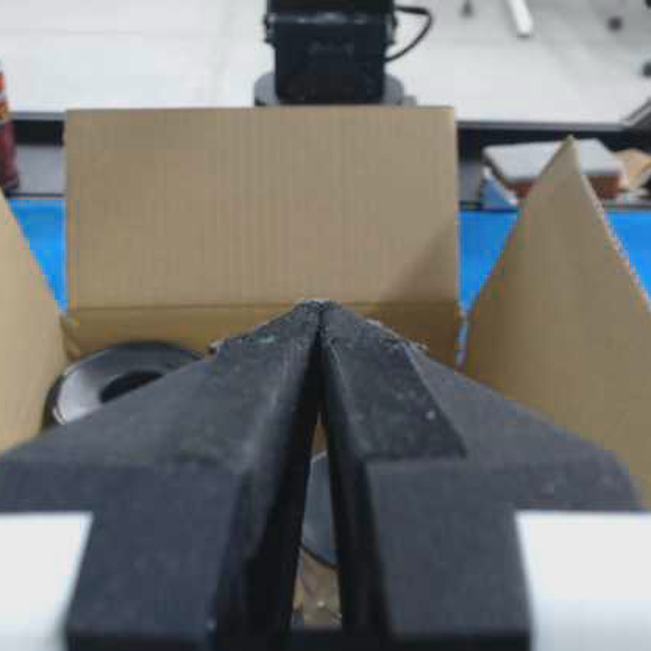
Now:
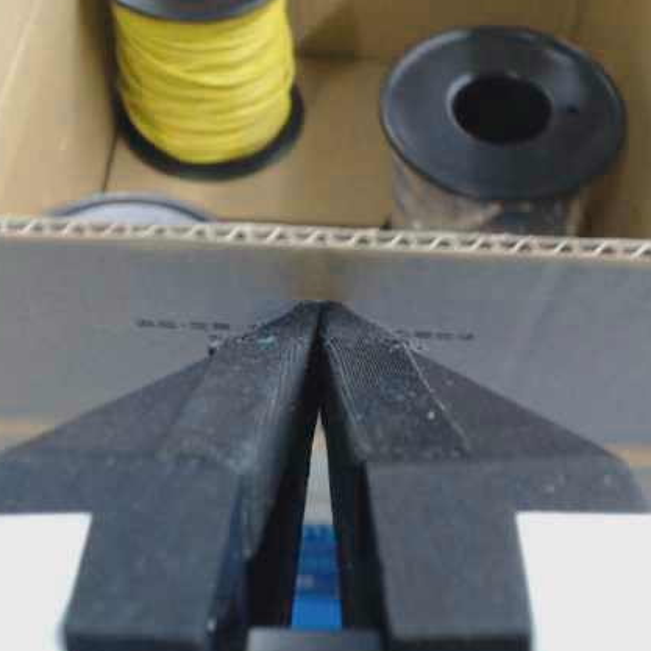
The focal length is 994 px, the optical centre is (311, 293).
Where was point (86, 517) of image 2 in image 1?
on the gripper
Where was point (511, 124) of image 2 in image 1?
hidden
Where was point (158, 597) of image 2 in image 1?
on the gripper
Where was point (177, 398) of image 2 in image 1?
on the gripper
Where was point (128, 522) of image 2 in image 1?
on the gripper
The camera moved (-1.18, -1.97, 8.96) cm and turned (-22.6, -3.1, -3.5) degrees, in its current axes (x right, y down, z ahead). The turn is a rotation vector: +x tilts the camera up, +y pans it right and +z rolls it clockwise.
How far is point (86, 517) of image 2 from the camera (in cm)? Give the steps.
Same point in image 1: it moves with the camera, so can't triangulate
Depth by eye ≈ 7.2 cm
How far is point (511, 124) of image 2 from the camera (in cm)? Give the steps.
Same point in image 1: hidden, so can't triangulate
Depth by eye ≈ 33.4 cm
